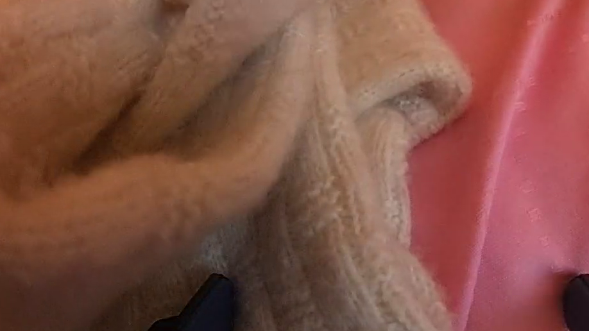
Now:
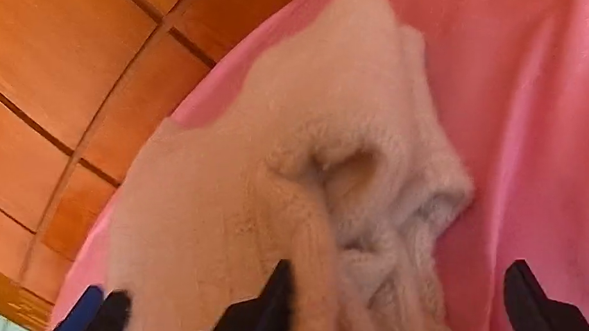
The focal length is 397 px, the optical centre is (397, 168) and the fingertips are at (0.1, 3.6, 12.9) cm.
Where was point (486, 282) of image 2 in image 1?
[480, 205]
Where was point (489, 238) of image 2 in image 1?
[490, 151]
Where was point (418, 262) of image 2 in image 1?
[386, 160]
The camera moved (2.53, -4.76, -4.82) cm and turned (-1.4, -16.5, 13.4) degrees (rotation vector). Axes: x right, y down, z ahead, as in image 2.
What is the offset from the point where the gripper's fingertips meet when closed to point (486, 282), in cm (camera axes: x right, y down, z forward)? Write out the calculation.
Match in image 1: (480, 205)
Lens distortion: small
With the camera's turn undone = (480, 205) rotated by (1.4, 16.5, -13.4) degrees = (616, 162)
Parallax in x = 616 - 486 = 130 px
Pixels from centre = 616 - 397 = 219 px
Depth = (focal length · move right - pixels from centre · move ahead) / parallax = (397 · 2.53 - 219 · (-4.82)) / 130 = (1004.41 - (-1055.58)) / 130 = 2059.99 / 130 = 15.8 cm
Right of the camera ≈ 3.7 cm
Down from the camera ≈ 4.8 cm
Offset = (right, down, depth) - fingertips = (3.7, 4.8, 15.8) - (0.1, 3.6, 12.9) = (3.6, 1.2, 2.9) cm
Between the fingers? no
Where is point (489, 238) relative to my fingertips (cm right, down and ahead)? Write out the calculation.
Match in image 1: (490, 151)
Lens distortion: small
With the camera's turn undone = (490, 151) rotated by (1.4, 16.5, -13.4) degrees = (614, 101)
Parallax in y = 101 - 238 = -137 px
Pixels from centre = 101 - 168 = -67 px
Depth = (focal length · move down - pixels from centre · move ahead) / parallax = (397 · (-4.76) - (-67) · (-4.82)) / (-137) = (-1889.72 - 322.94) / (-137) = -2212.66 / (-137) = 16.2 cm
Right of the camera = (x - centre x) · depth / focal length = (489 - 397) · 16.2 / 397 = 3.8 cm
Down from the camera = (y - centre y) · depth / focal length = (238 - 168) · 16.2 / 397 = 2.9 cm
Offset = (right, down, depth) - fingertips = (3.8, 2.9, 16.2) - (0.1, 3.6, 12.9) = (3.7, -0.7, 3.3) cm
Between the fingers? no
